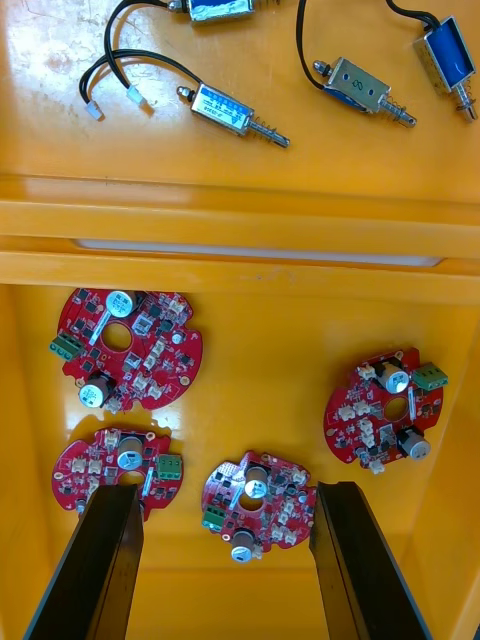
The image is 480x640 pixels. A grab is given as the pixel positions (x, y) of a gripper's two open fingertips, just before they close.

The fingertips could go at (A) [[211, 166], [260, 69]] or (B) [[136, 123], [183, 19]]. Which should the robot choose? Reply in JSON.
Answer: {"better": "A", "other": "misses"}

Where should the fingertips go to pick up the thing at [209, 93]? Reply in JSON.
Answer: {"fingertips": [[227, 155], [256, 87]]}

